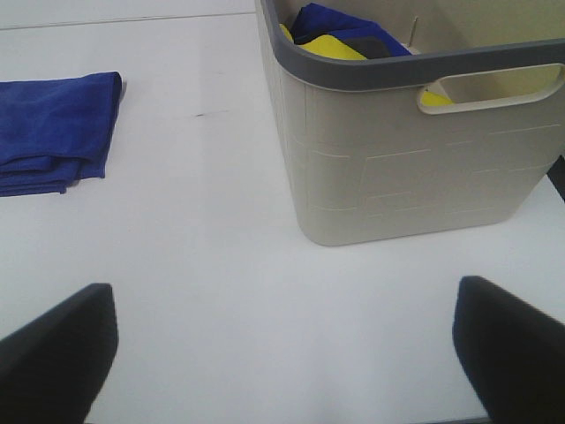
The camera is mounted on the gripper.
The lateral offset of the yellow cloth located at [327, 46] from the gripper fingertips is 2.3 inches to the right.
The image puts the yellow cloth located at [327, 46] at a depth of 19.2 inches.
On the wrist cam picture, the yellow cloth located at [327, 46] is away from where the fingers aim, vertically, by 2.1 inches up.
